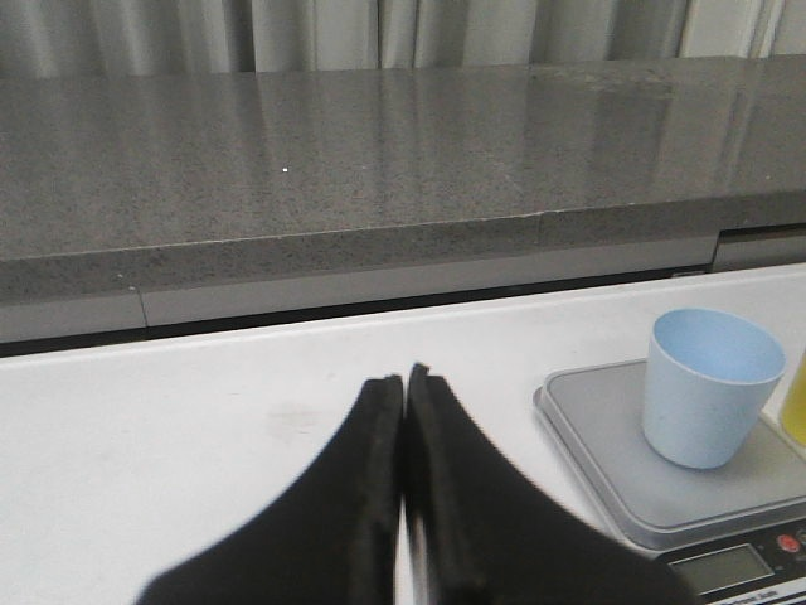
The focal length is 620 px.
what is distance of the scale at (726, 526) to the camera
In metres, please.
Relative to the camera, the scale at (726, 526) sits at a depth of 0.365 metres.

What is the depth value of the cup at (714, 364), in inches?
The camera sees the cup at (714, 364) at a depth of 15.7 inches.

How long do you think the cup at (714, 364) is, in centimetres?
Lengthwise, the cup at (714, 364) comes in at around 9.9 centimetres.

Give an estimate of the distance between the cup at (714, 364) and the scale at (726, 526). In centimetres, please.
The distance separating the cup at (714, 364) and the scale at (726, 526) is roughly 9.6 centimetres.

